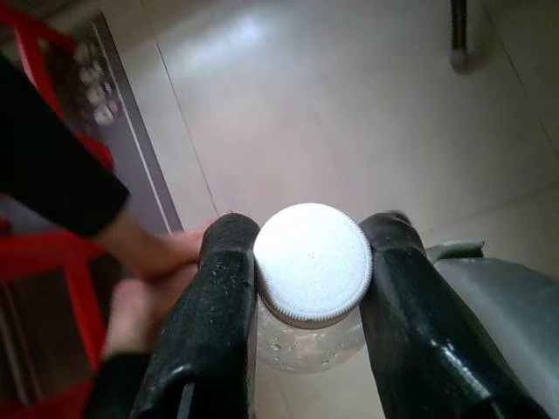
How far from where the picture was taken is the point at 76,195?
0.449 meters

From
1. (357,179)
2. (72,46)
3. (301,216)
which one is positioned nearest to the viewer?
(301,216)

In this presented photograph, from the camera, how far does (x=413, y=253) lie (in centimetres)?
7.3

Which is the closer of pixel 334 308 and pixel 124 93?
pixel 334 308

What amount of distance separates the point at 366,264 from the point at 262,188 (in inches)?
25.04

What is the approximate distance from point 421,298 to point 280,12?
0.779m

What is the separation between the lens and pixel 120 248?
1.815ft

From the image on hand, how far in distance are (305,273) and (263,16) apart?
30.36 inches

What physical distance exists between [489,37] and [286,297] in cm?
74.5

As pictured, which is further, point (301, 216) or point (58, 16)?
point (58, 16)

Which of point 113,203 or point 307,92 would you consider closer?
point 113,203

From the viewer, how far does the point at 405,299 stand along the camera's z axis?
0.206ft

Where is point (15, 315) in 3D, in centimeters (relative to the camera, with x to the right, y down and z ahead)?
(-63.5, 25.4, 84.8)

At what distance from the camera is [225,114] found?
73.9 centimetres

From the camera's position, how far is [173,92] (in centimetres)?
77.3

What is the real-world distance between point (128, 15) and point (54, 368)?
837 millimetres

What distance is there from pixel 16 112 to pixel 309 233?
42.0 cm

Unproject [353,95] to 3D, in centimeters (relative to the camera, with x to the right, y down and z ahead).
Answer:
(13.6, -21.5, 67.4)

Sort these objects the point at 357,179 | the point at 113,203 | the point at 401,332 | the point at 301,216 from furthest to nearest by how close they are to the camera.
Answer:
1. the point at 357,179
2. the point at 113,203
3. the point at 301,216
4. the point at 401,332

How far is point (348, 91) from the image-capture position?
676 millimetres

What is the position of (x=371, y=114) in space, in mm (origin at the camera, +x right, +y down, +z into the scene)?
(168, -175, 662)

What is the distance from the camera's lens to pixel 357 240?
8.1 cm

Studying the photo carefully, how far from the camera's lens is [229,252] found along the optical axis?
75 millimetres
